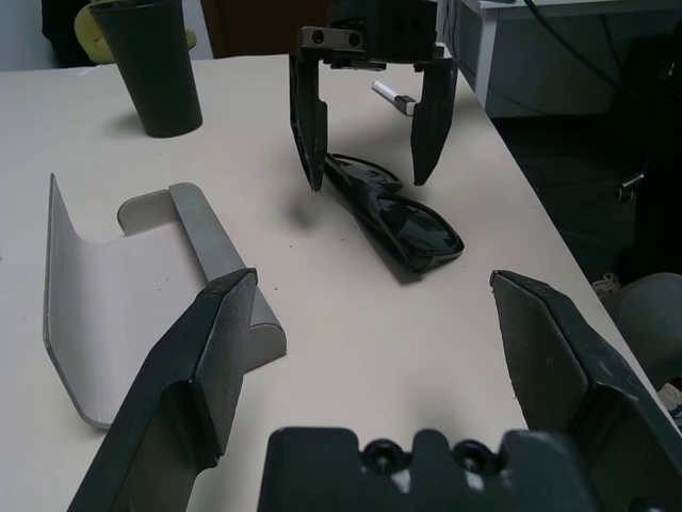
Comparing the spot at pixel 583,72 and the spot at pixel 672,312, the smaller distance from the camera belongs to the spot at pixel 672,312.
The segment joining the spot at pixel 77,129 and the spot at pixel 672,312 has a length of 2.1 feet.
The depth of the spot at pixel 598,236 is 4.8 feet.
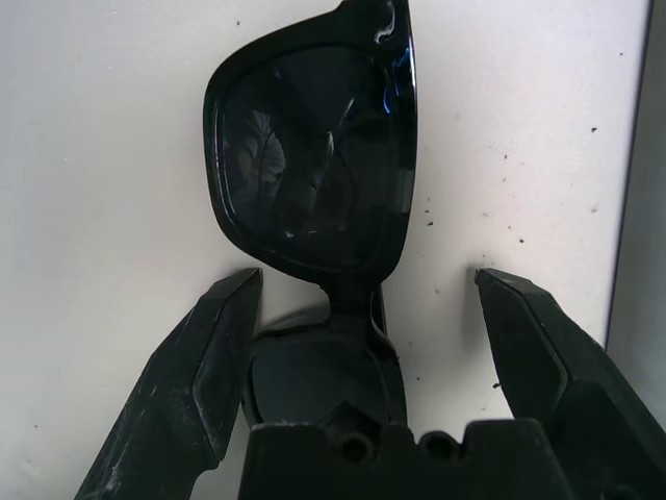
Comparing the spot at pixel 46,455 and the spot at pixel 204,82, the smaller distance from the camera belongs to the spot at pixel 204,82.
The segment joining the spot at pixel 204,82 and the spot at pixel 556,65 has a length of 0.3 feet.
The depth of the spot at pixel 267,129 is 0.3 feet.
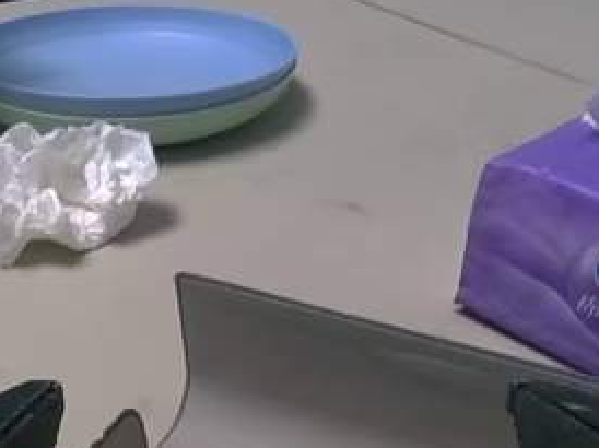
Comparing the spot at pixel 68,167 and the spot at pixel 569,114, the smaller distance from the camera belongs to the spot at pixel 68,167.
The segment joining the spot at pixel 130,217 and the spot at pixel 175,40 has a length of 0.8 feet.
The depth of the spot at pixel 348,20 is 2.3 feet.
